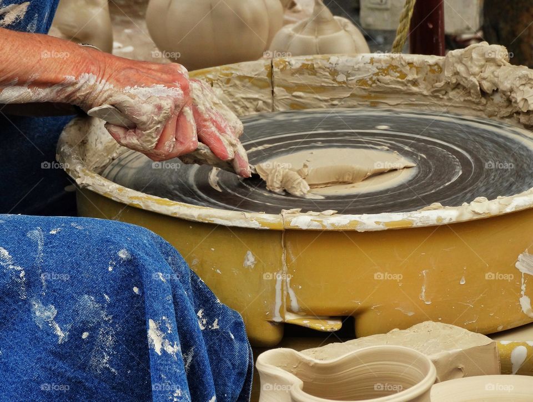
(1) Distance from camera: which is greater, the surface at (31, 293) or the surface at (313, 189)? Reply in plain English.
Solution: The surface at (313, 189), it's more distant.
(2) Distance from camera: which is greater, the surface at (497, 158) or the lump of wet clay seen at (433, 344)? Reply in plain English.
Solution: The surface at (497, 158), it's more distant.
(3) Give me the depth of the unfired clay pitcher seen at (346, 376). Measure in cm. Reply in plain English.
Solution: 67.5 centimeters, roughly.
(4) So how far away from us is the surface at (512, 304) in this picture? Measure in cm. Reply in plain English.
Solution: It's 76.5 centimeters away.
